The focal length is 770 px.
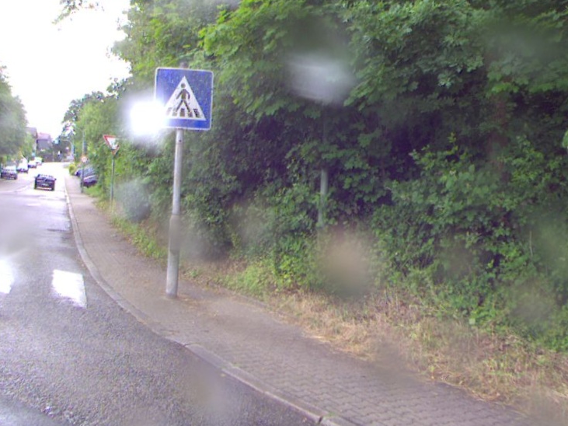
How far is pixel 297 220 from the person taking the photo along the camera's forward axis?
10952 mm

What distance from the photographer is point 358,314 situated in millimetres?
9335

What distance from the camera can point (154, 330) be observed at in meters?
8.81

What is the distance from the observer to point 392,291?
32.2ft

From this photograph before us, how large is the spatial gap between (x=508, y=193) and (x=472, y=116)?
2.17m

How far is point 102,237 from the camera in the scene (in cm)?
2073

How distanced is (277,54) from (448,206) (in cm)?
288

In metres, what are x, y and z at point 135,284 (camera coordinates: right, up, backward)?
(-2.37, -1.09, -12.15)

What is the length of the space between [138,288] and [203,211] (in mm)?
2372

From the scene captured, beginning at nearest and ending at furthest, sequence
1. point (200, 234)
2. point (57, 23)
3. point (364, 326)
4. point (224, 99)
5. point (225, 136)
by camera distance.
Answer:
point (364, 326) → point (224, 99) → point (225, 136) → point (200, 234) → point (57, 23)

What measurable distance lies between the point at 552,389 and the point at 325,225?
4.58 m

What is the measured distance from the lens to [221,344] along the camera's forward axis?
8.06m

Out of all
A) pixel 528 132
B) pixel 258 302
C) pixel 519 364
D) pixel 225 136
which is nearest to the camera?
pixel 519 364

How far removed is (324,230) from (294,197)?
64 cm

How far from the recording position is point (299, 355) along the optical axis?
784 centimetres

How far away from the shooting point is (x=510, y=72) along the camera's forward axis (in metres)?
7.93

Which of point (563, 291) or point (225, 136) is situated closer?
point (563, 291)

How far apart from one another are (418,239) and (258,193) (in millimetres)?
4664

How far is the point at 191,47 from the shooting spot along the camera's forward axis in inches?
539

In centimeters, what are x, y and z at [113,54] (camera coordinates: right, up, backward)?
(-1170, 1040, -5211)

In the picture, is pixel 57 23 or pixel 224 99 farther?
pixel 57 23

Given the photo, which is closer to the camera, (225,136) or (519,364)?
(519,364)

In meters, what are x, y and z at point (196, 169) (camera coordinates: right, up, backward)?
(-1.68, 0.80, -14.56)
